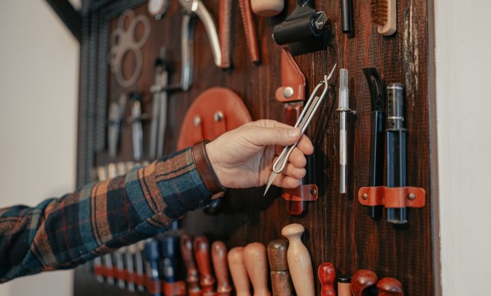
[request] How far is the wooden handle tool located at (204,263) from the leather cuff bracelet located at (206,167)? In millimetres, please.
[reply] Straight line: 193 millimetres.
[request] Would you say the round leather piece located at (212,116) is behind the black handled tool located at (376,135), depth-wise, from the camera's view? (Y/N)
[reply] Y.
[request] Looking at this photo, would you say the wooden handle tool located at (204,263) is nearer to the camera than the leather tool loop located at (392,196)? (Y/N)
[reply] N.
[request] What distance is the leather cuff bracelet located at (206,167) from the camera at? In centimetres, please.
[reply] It's 88 centimetres away.
